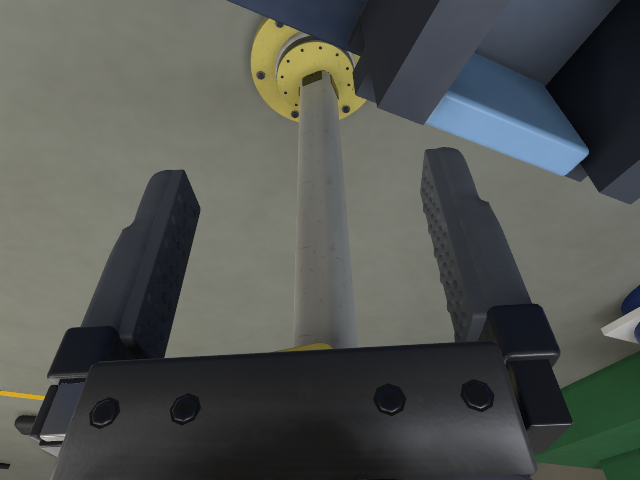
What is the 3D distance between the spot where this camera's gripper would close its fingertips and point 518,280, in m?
0.066

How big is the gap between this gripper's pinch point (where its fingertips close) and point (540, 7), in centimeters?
29.2

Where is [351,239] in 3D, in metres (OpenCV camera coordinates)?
(0.133, -0.002, 1.809)

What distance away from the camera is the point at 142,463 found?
0.062 meters

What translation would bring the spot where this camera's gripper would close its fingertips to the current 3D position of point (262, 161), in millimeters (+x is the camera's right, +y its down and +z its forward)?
(-196, -256, 1362)

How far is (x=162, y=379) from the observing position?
0.070 metres

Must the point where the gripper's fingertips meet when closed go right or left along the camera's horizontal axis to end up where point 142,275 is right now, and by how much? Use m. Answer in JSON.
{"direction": "left", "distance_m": 0.037}

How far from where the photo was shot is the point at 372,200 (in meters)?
1.640

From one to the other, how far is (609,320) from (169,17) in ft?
8.388

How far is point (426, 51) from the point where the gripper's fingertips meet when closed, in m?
0.128

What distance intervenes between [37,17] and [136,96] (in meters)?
0.295

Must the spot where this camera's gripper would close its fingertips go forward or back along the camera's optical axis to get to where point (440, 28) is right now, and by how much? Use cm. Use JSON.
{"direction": "forward", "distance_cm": 7.6}

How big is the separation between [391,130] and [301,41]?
0.449 meters

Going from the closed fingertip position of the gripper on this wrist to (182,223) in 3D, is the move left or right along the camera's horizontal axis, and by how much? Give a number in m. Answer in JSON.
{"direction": "left", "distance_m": 0.034}

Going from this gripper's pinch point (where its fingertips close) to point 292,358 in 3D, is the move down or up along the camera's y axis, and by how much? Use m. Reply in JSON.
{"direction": "down", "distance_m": 0.037}

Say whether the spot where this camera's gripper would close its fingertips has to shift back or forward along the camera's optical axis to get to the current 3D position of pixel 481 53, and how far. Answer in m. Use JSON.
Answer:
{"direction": "forward", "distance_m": 0.210}

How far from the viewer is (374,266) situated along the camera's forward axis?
1.953 m

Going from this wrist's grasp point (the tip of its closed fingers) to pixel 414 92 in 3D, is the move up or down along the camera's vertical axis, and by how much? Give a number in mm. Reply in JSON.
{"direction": "up", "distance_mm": 61}

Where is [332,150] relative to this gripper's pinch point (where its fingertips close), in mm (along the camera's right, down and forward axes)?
(31, -172, 778)

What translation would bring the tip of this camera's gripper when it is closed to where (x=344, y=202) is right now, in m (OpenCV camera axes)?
(0.053, -0.057, 0.727)
